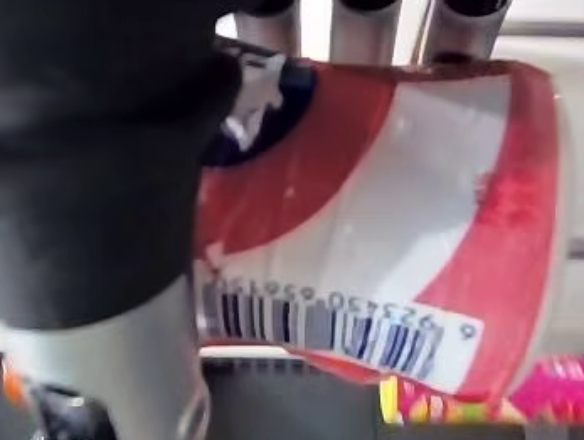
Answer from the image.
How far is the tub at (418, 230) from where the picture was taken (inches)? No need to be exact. 3
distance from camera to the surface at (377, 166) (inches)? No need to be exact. 4
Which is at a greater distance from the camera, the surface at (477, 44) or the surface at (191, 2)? surface at (477, 44)
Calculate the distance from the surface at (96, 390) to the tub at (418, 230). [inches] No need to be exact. 2
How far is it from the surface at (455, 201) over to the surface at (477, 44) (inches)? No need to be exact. 2
